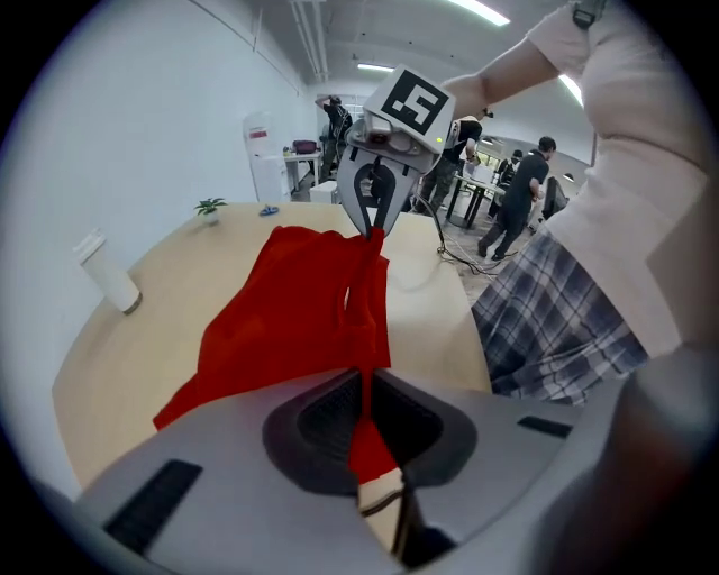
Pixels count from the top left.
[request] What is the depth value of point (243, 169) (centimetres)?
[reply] about 120.6 centimetres
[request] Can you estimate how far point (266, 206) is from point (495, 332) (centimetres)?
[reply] about 79.3 centimetres
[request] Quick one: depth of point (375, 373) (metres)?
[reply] about 0.098 metres
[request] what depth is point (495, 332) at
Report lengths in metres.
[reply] about 0.241 metres
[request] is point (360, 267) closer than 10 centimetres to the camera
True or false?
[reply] false
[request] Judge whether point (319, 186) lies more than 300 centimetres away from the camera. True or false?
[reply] false
